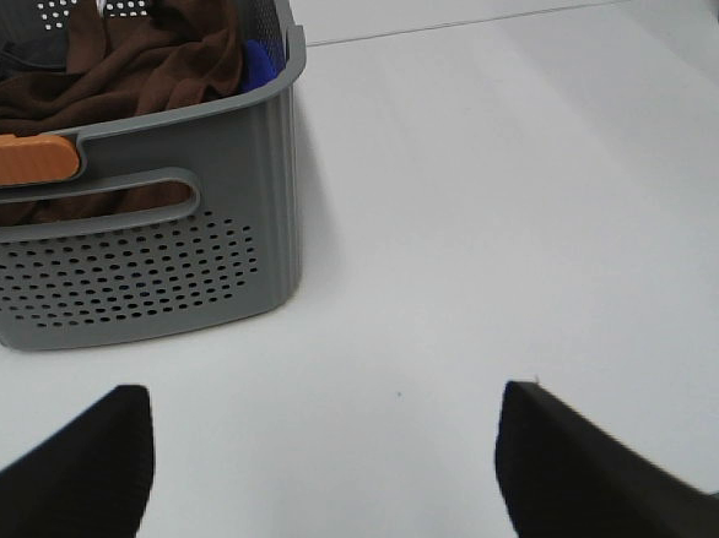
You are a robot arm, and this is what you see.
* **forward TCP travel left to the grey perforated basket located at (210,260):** 0.259 m.
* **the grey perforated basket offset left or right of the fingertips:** Left 0.068 m.
